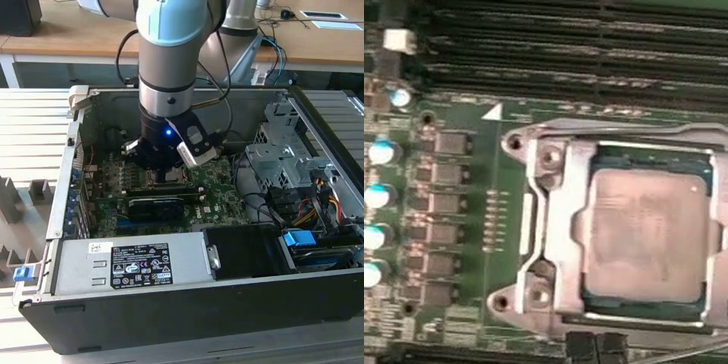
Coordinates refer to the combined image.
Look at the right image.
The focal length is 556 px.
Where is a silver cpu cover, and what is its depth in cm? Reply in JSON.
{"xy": [555, 222], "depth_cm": 18.6}
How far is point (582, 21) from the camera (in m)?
0.20
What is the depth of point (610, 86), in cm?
19.6
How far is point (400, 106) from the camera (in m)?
0.19
